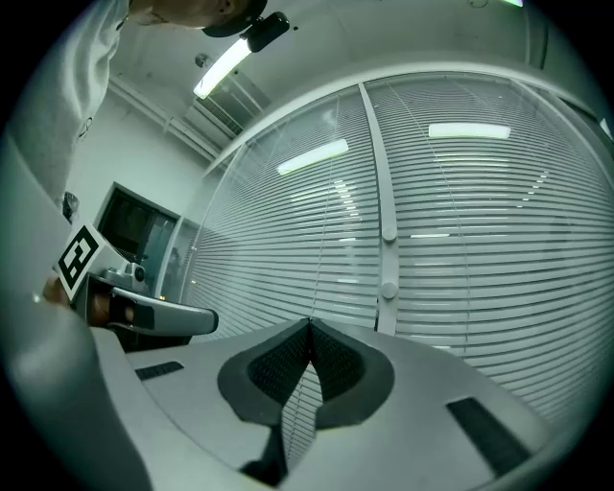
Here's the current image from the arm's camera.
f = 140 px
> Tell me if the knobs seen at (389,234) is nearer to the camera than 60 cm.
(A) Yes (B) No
(A) Yes
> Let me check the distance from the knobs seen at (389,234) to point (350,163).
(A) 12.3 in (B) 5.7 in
(A) 12.3 in
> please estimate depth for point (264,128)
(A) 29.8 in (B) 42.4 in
(B) 42.4 in
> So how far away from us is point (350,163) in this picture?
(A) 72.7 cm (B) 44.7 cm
(B) 44.7 cm
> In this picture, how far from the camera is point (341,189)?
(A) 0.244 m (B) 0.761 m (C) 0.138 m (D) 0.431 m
(D) 0.431 m
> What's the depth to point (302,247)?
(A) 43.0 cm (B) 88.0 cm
(A) 43.0 cm
